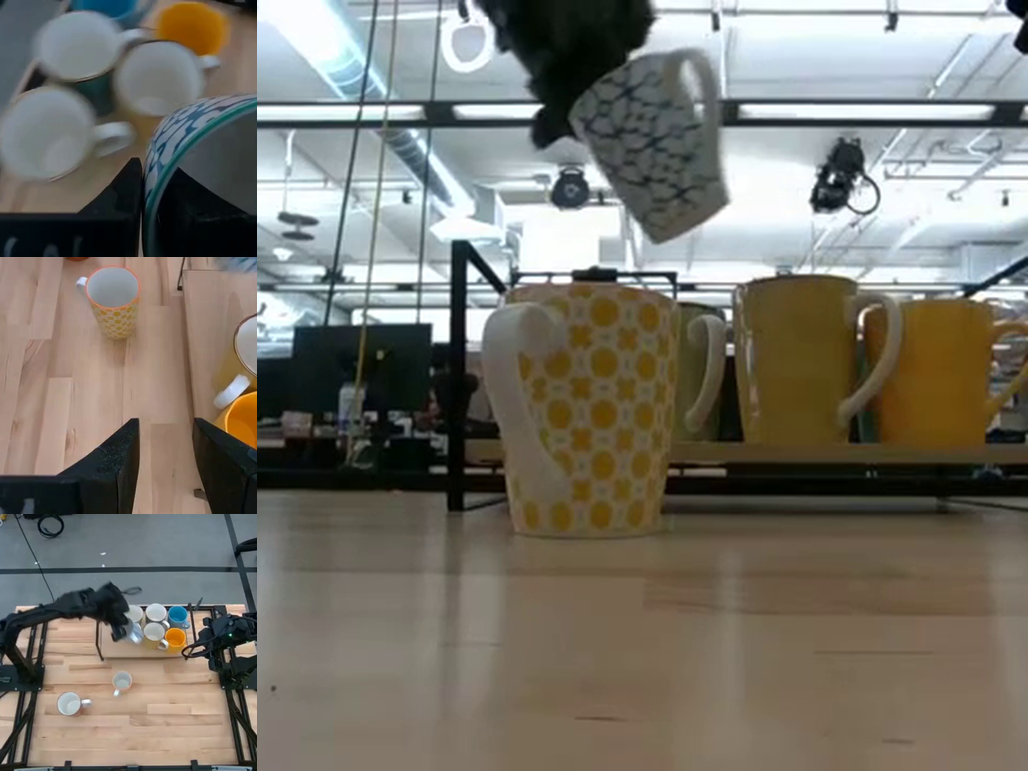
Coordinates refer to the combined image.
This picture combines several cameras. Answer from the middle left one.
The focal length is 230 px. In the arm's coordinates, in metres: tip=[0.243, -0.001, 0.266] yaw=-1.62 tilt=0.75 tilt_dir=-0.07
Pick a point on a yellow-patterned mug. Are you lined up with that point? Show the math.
Yellow-patterned mug: at (111, 293)
Spot straight below the gripper: (148, 465)
Error right in the image ~ -0.068 m
Error up in the image ~ 0.277 m
Image right, in the arm's axes = (cos(yaw), sin(yaw)) = (cos(-1.62), sin(-1.62)) = (-0.049, -0.999)
Image up, in the arm's axes = (-sin(yaw), cos(yaw)) = (0.999, -0.049)
Move = error right * image right + error up * image up = -0.068 * (-0.049, -0.999) + 0.277 * (0.999, -0.049) = (0.280, 0.054) m
New position = tip + move = (0.243, -0.001) + (0.280, 0.054) = (0.523, 0.053) m
Distance to move = sqrt(0.280**2 + 0.054**2) = 0.285 m
Lined up (within 0.02 m)? 0.285 >= 0.02, so no
